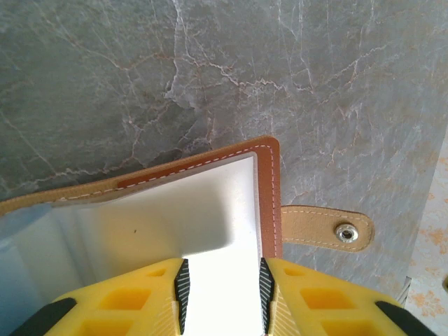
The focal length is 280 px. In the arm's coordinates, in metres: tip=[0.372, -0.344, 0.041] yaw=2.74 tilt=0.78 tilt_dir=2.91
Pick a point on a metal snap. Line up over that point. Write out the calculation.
Metal snap: at (347, 233)
Going straight down, the gripper lands at: (210, 261)
Error right in the image: about 0.078 m
Error up in the image: about -0.016 m, after correcting for the viewing angle (in raw pixels, the point is above the landing spot)
Image right, in the arm's axes = (cos(yaw), sin(yaw)) = (cos(2.74), sin(2.74)) = (-0.920, 0.391)
Image up, in the arm's axes = (-sin(yaw), cos(yaw)) = (-0.391, -0.920)
Move = error right * image right + error up * image up = 0.078 * (-0.920, 0.391) + (-0.016) * (-0.391, -0.920) = (-0.066, 0.045) m
Goal = tip + move = (0.372, -0.344) + (-0.066, 0.045) = (0.306, -0.299) m
Distance to move = sqrt((-0.066)^2 + 0.045^2) = 0.080 m
Lined up already (within 0.02 m)? 0.080 >= 0.02, so no
